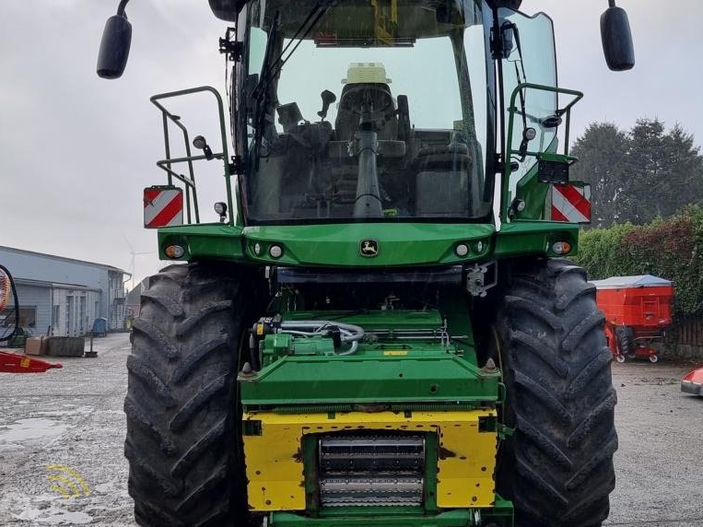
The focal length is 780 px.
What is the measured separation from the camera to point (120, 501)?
5.09 metres

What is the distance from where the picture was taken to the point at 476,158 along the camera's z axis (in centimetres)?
431

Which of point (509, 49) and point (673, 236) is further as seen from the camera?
point (673, 236)

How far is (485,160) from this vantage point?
14.2ft

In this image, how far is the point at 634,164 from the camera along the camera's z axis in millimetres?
45916

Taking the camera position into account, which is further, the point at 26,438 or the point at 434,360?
the point at 26,438

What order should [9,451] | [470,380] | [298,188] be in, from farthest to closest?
1. [9,451]
2. [298,188]
3. [470,380]

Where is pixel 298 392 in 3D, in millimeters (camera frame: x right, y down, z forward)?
(-217, 536, 3260)

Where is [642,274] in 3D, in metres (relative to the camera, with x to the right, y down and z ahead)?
(6.56, 0.24, 17.66)

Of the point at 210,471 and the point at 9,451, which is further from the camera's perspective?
the point at 9,451

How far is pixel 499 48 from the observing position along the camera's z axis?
432 cm

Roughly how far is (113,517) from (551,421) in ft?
8.99

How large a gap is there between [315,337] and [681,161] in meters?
45.6

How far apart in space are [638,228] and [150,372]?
1672cm

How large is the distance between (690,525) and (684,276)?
12650mm

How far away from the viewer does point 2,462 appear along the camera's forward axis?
21.2 ft

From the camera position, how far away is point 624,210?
149 feet

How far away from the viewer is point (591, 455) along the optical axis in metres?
3.48

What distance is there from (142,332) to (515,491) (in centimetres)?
187

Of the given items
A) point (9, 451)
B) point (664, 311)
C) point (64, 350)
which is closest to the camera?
point (9, 451)

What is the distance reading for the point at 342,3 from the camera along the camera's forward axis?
4204 millimetres

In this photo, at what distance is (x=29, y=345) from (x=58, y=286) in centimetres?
1701

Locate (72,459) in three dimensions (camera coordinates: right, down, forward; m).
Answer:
(-2.30, 1.61, 6.51)
